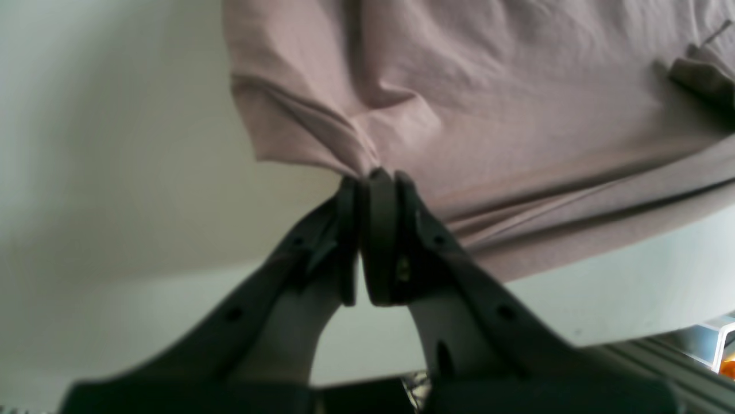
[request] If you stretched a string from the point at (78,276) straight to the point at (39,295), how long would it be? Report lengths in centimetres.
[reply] About 2.5 cm.
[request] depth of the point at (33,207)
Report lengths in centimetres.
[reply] 17.7 cm from the camera.
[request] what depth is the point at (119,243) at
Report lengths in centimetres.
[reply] 18.3 cm from the camera.
